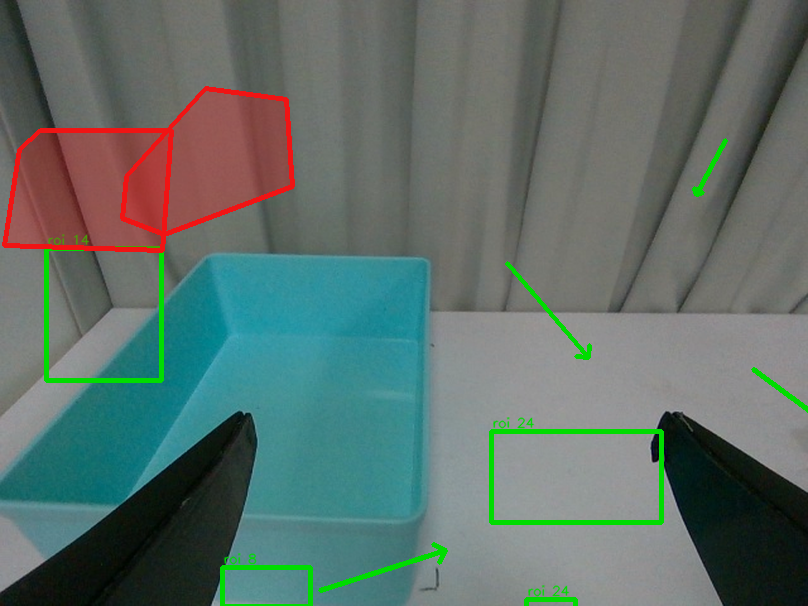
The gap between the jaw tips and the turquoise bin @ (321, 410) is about 0.383 m.
